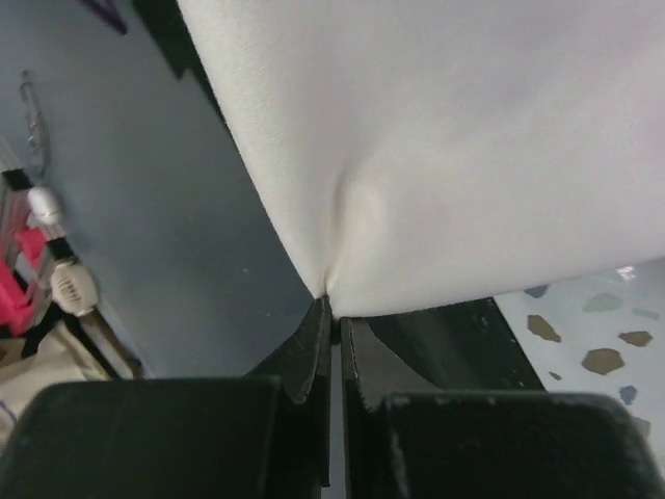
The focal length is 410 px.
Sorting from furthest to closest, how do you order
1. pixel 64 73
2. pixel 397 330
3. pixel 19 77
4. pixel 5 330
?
pixel 5 330, pixel 19 77, pixel 64 73, pixel 397 330

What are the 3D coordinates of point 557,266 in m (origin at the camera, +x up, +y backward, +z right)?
(-0.004, -0.140, 0.074)

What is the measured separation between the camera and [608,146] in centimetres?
13.8

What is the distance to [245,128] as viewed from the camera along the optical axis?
5.16 inches

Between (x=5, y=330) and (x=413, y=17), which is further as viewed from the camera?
(x=5, y=330)

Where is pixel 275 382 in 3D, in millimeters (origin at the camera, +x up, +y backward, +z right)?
(-12, -39, -6)

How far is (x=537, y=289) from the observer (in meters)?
0.208

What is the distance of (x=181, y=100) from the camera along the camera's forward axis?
0.998 ft

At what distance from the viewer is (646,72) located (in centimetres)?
13.5

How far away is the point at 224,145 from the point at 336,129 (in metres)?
0.183

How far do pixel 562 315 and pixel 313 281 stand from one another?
0.141 metres

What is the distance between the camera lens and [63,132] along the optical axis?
43.5 centimetres

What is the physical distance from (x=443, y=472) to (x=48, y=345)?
3.198 ft

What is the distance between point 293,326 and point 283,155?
0.221m

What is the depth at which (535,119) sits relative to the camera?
0.141 m

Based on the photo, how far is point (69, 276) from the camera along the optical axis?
0.526m

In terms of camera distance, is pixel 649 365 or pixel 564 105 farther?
pixel 649 365

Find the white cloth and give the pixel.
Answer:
(468, 134)
